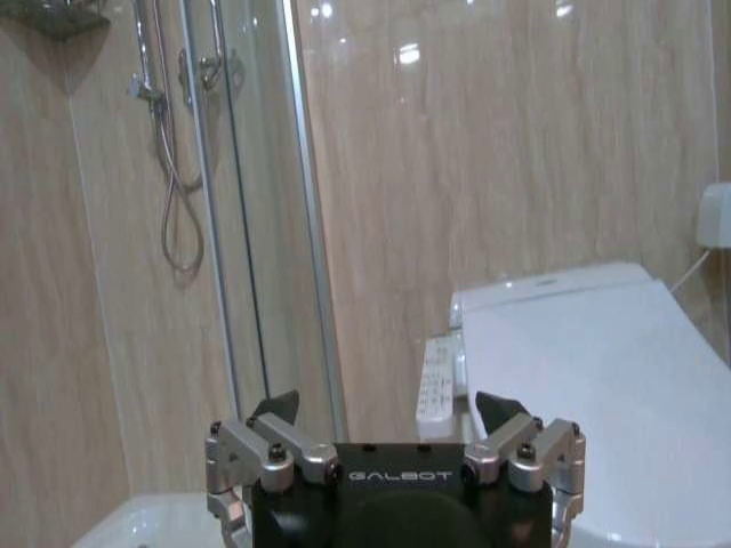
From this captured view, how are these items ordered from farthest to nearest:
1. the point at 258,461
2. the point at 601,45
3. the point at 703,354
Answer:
the point at 601,45, the point at 703,354, the point at 258,461

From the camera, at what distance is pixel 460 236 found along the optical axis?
42.19 inches

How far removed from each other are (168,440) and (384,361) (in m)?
0.802

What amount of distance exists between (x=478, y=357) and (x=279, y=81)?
0.869 meters

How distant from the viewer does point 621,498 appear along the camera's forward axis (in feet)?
1.376

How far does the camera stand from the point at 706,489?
1.337 feet

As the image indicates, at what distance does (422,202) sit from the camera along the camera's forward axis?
1.087 metres

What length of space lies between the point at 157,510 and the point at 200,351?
45.5 centimetres

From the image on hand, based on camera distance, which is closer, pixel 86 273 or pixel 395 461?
pixel 395 461

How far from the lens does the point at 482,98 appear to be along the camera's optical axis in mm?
1031

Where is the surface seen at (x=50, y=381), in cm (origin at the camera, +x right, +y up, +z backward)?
(-98.2, -23.6, -113.1)

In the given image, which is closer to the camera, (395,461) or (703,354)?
(395,461)

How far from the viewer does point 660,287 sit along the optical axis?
0.687m

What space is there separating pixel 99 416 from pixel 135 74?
0.879 m

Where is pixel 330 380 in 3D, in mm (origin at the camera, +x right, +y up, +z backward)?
(-123, -234, -1152)

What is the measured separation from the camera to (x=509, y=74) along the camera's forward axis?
3.310ft

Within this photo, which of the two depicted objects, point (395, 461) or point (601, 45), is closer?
point (395, 461)

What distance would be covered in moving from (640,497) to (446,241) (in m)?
0.722

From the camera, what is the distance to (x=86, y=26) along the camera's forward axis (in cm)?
124.2

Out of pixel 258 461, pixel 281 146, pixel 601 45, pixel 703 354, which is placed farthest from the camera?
pixel 281 146

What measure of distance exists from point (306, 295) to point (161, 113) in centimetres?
66.1

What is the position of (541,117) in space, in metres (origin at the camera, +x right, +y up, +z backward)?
(0.463, 0.330, -1.000)

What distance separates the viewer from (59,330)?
1172 mm
